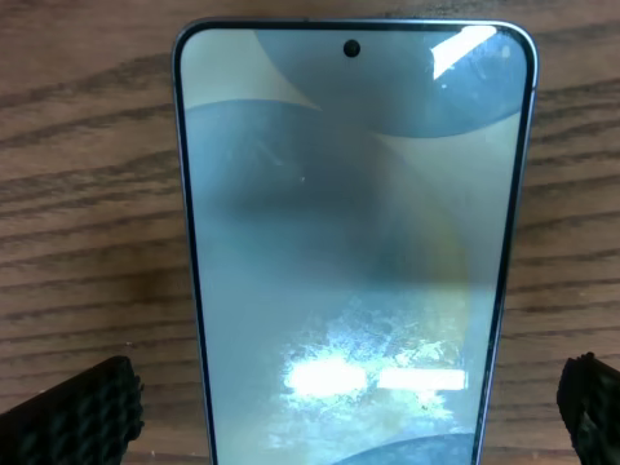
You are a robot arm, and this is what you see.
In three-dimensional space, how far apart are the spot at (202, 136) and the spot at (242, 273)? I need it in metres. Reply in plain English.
Going straight from the spot at (202, 136) to the spot at (242, 273) covers 0.033 metres.
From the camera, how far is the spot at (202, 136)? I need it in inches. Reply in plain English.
The distance from the camera to the spot at (202, 136) is 3.7 inches.
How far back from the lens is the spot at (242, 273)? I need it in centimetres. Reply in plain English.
The distance between the lens and the spot at (242, 273) is 10.3 centimetres.
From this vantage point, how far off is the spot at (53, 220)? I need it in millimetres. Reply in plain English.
Along the camera's viewing axis, the spot at (53, 220) is 112 millimetres out.
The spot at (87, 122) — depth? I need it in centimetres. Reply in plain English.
The camera is separated from the spot at (87, 122) by 10.3 centimetres.
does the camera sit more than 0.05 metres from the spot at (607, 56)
Yes
